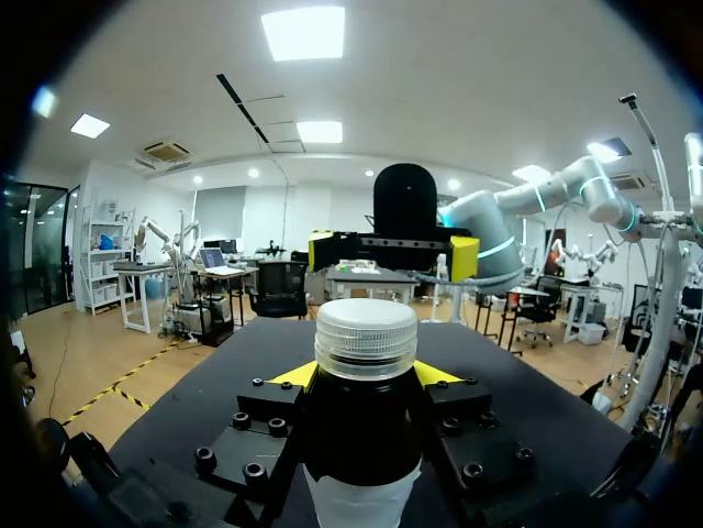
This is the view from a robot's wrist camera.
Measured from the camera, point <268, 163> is 2.98 m away.
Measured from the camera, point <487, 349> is 0.50 m away.
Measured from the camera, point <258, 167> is 3.13 m away.
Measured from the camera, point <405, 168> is 0.23 m away.
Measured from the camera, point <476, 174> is 3.27 m away.
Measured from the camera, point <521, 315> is 2.69 m away.
